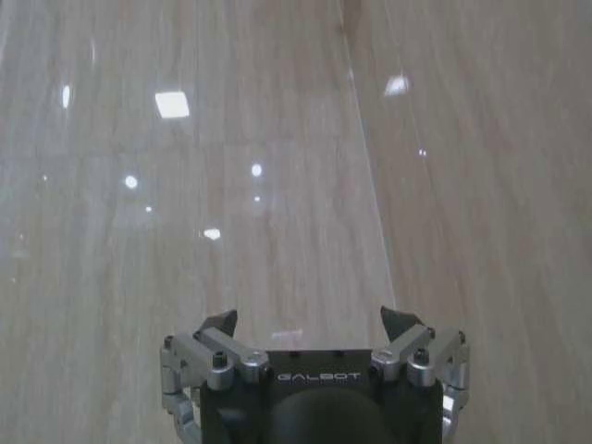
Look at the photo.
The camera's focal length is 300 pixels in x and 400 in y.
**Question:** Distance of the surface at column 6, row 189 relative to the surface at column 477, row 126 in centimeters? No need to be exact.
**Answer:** Around 90cm

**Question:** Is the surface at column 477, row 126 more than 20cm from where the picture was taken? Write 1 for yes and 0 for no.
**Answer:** 1

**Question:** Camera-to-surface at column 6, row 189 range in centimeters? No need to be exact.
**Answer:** Around 64cm

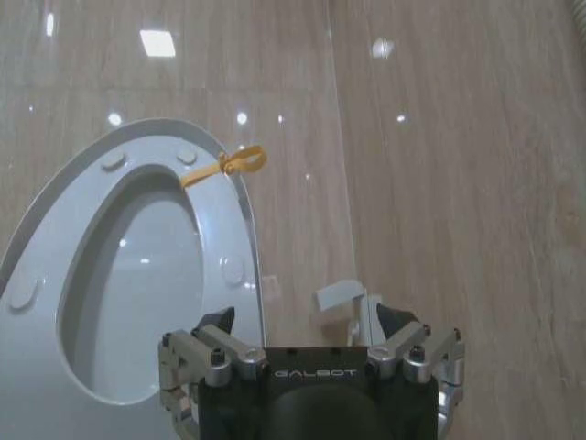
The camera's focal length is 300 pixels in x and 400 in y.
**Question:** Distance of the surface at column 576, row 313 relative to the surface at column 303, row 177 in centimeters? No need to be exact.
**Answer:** Around 60cm

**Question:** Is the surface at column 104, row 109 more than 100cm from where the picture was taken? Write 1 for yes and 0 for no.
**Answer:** 0

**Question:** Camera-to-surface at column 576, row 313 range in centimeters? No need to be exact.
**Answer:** Around 22cm

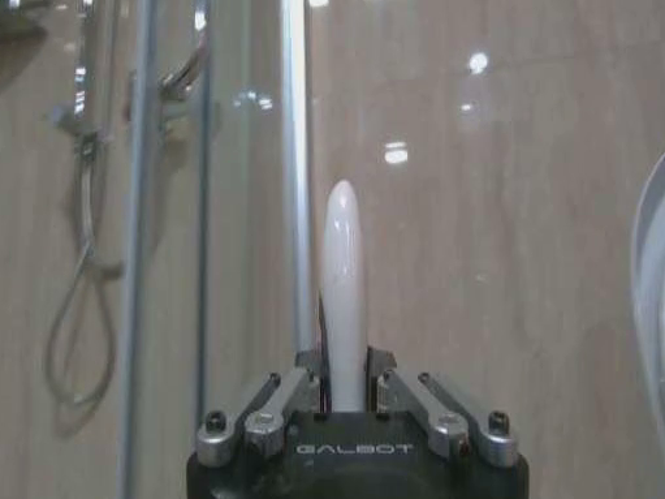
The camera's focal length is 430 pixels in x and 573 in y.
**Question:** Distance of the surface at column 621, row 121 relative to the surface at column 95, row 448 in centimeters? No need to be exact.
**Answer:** Around 93cm

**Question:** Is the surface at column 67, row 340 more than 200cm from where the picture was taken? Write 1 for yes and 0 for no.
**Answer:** 0

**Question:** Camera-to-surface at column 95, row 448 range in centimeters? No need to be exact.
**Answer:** Around 70cm

